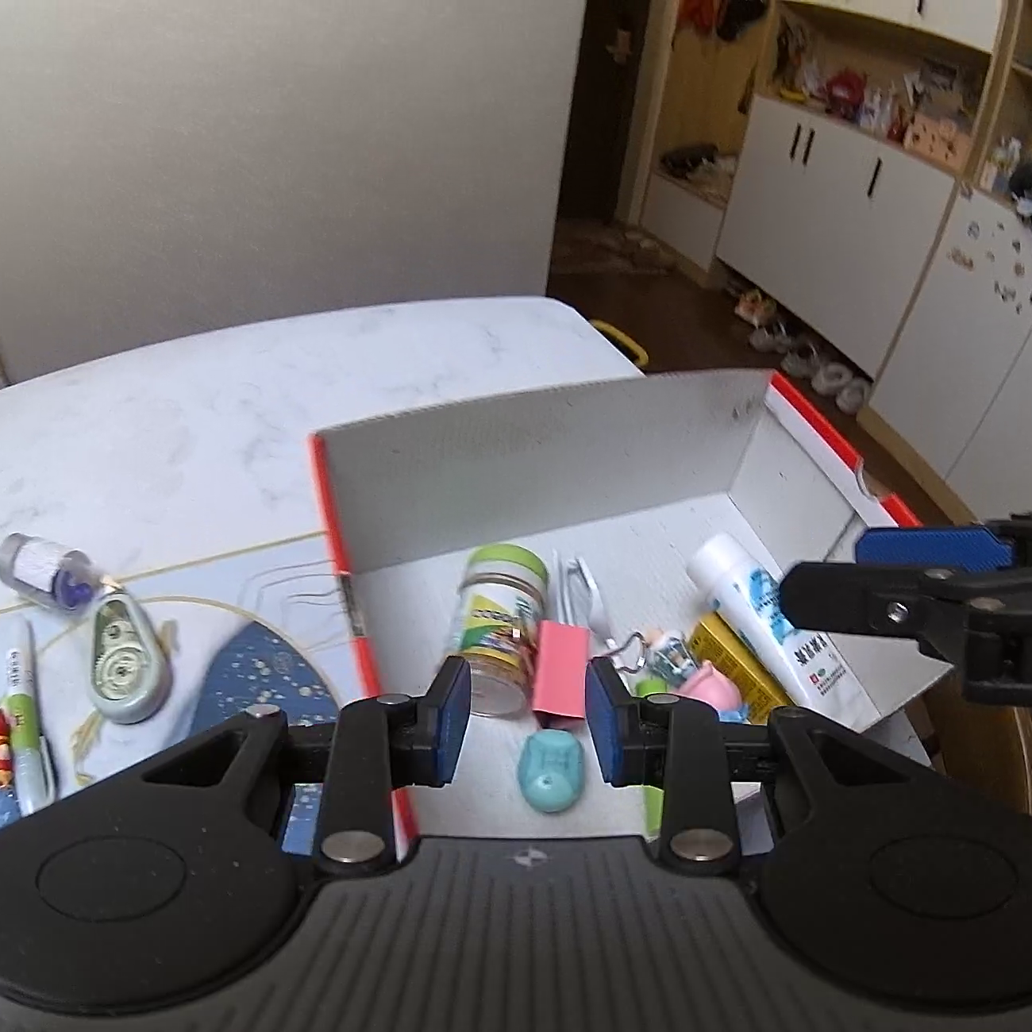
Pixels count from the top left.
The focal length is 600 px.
Q1. Exchanging the white tube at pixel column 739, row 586 with the green-lidded jar, does the white tube travel toward the image's left or right side?
(1) left
(2) right
A1. 1

Q2. Seen from the camera, which direction should I sweep my arm to get from the green-lidded jar over to the white tube: left or right?
(1) left
(2) right
A2. 2

